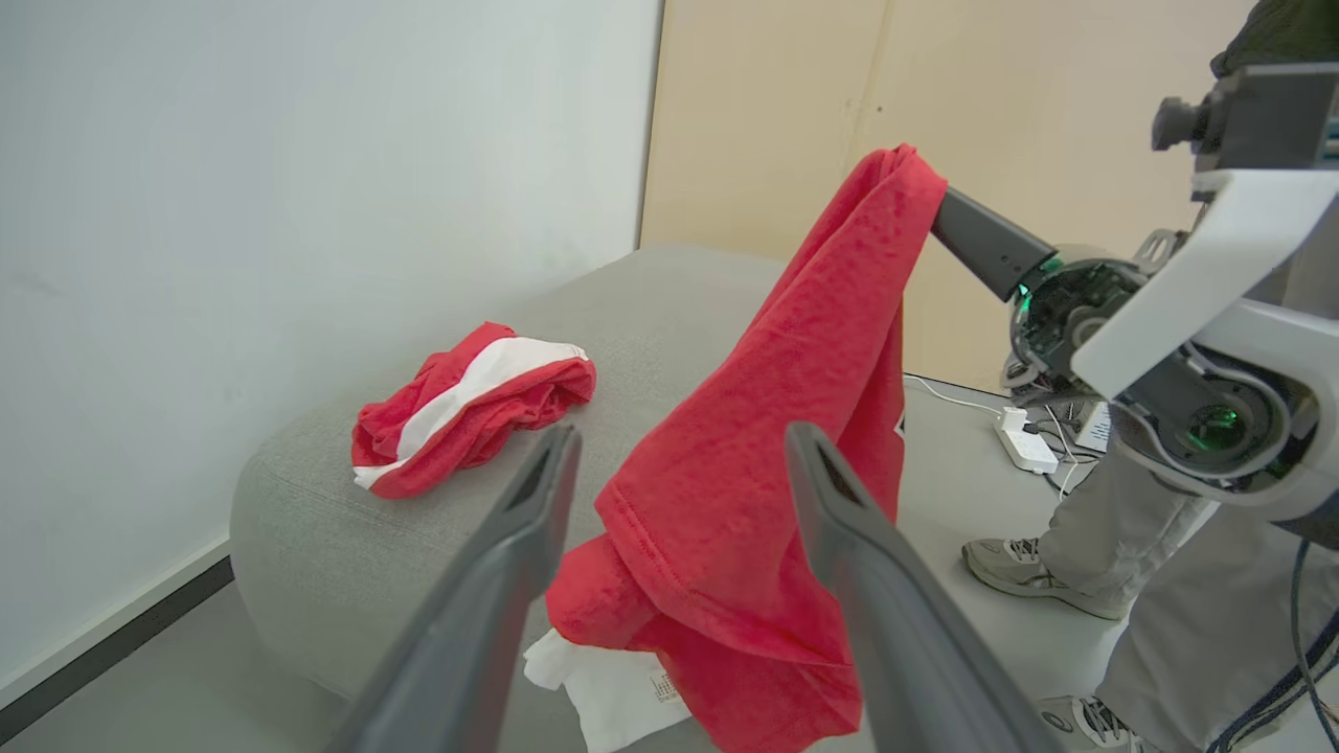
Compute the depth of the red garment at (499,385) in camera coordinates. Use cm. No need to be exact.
41cm, roughly.
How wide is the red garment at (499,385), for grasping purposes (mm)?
Best guess: 98mm.
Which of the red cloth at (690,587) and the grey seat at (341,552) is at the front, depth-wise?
Should be the red cloth.
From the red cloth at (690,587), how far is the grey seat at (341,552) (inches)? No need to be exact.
Estimated: 13in.
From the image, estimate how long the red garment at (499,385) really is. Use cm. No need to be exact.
Maybe 21cm.
